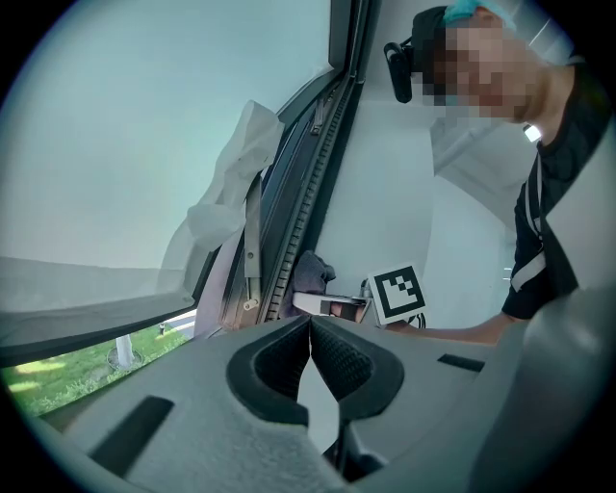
farther from camera: point x=218, y=131 than point x=394, y=336?
Options: No | Yes
Yes
What depth would a depth sensor at the camera report for point x=317, y=132?
Options: 0.286 m | 0.491 m | 1.446 m | 0.843 m
0.286 m
Please tell me whether point x=387, y=298 or point x=426, y=263 is farther from the camera.
Options: point x=426, y=263 | point x=387, y=298
point x=426, y=263
Say the depth of point x=338, y=132.
Options: 0.297 m | 0.138 m | 0.064 m | 0.030 m
0.297 m
